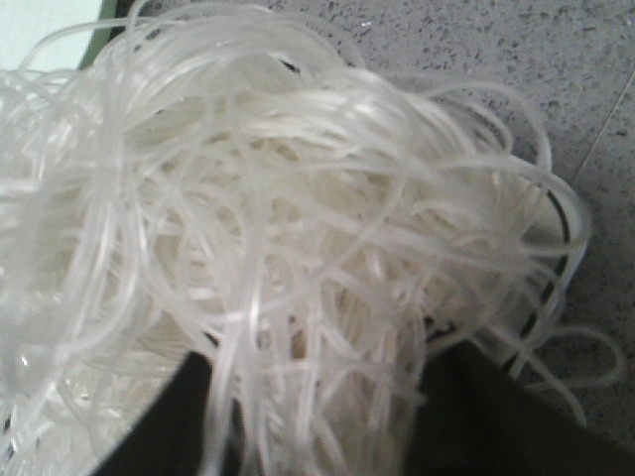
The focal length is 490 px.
Q: Does the spot at x=323, y=43 sit beyond the 330 millimeters mark from the camera? Yes or no?
A: no
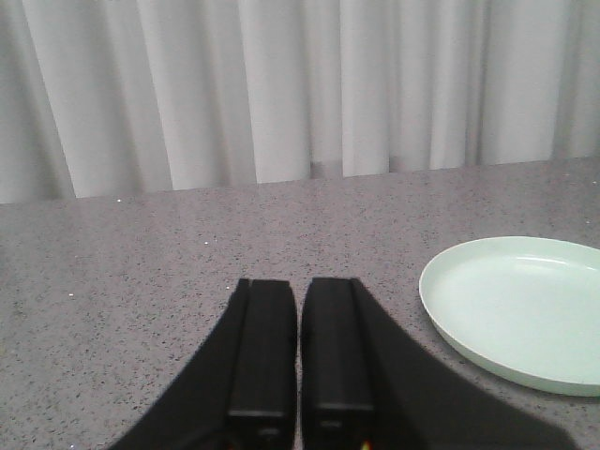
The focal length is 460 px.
Q: Does the spot at x=421, y=245 sit beyond the 400 millimeters mark from the camera? Yes or no?
A: yes
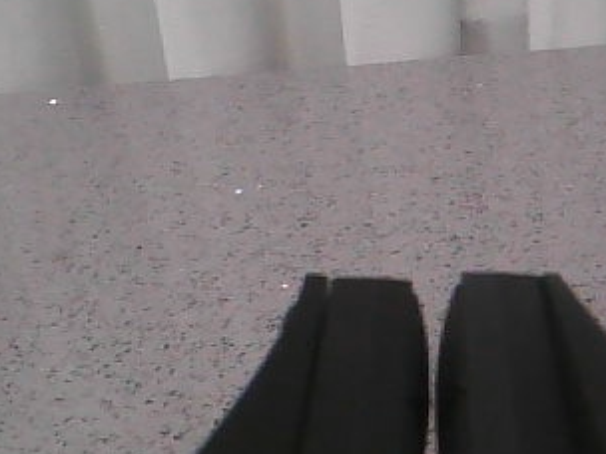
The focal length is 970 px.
Q: Does the spot at x=232, y=433 sit beyond the 190 millimeters mark from the camera? Yes or no?
A: no
